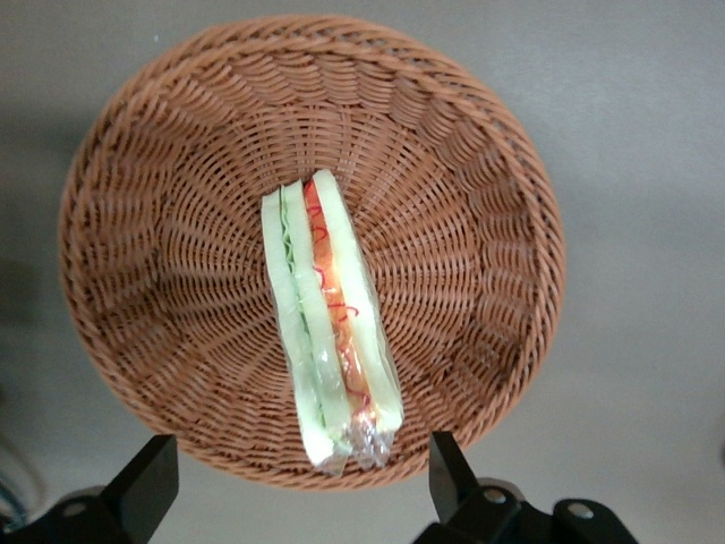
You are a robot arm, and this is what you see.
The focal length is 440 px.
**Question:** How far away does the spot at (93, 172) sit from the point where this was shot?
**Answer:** Around 23.3 cm.

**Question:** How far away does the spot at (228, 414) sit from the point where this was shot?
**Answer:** Around 31.9 cm.

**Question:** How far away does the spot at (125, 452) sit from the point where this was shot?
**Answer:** Around 36.8 cm.

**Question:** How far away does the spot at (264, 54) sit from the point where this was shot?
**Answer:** Around 21.8 cm.

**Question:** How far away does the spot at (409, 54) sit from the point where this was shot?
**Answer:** Around 21.3 cm.

